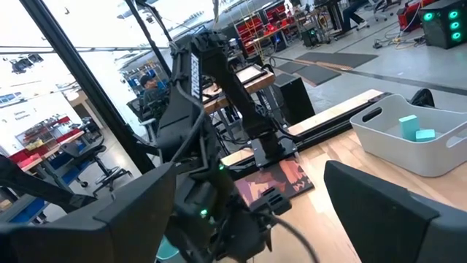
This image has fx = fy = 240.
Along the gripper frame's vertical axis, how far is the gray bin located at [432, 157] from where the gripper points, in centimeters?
Shift 12.4 cm down.

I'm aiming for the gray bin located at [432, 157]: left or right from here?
Going by the photo, right.

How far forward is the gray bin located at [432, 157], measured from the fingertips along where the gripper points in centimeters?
25.1 cm along the approach axis.

